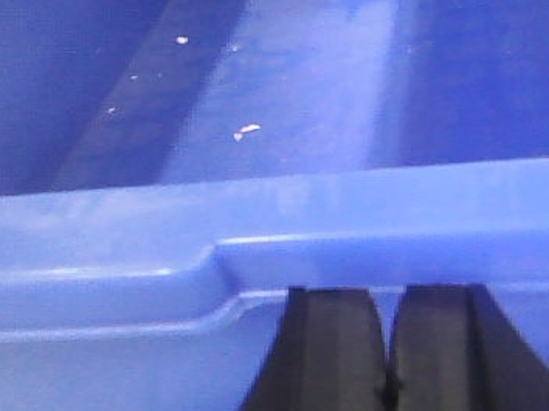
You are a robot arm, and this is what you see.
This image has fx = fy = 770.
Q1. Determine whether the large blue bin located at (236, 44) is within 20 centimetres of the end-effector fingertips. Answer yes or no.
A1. no

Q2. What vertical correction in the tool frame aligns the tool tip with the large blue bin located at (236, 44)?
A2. 6.4 centimetres down

